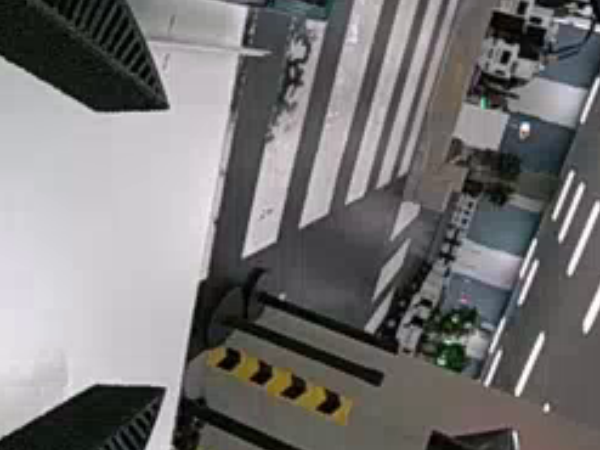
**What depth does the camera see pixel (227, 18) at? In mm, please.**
I'd estimate 622 mm.

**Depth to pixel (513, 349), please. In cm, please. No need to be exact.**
1056 cm from the camera.

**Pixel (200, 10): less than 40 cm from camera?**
no

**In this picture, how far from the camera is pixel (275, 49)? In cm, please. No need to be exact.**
Its depth is about 238 cm.

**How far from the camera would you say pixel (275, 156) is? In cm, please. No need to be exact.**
Somewhere near 274 cm.

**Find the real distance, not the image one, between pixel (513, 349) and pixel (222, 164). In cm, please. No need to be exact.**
My estimate is 1000 cm.

